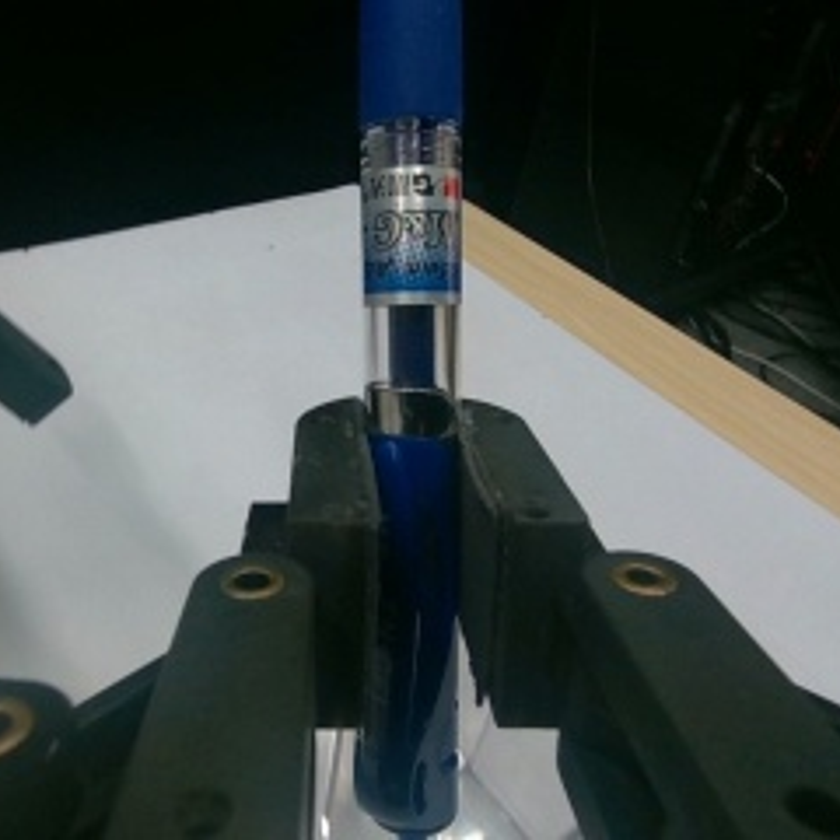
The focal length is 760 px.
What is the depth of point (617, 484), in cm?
34.2
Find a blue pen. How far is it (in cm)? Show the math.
Pixel: (407, 57)
Opposite edges: (368, 417), (452, 418)
Size in pixels = sqrt((452 - 368)^2 + (418 - 417)^2) = 84 px
Physical size: about 1.0 cm
Distance from the camera = focal length * physical size / size in pixels = 760 * 1.0 / 84 = 9.0 cm
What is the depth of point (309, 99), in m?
0.714
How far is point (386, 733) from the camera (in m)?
0.096
